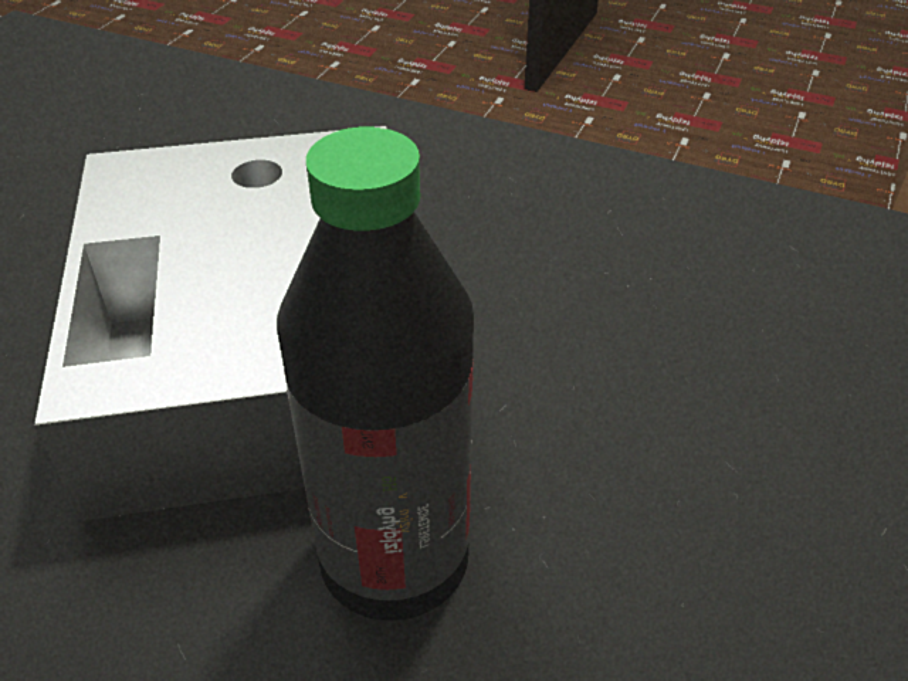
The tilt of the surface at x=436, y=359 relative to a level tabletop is 66 degrees.
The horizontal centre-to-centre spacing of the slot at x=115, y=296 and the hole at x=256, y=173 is 104 millimeters.
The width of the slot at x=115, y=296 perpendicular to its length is 34 millimeters.
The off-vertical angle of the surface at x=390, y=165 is 90 degrees.
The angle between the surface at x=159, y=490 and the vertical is 0 degrees.
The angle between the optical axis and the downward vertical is 46 degrees.
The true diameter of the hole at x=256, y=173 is 26 millimeters.
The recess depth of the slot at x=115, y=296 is 50 millimeters.
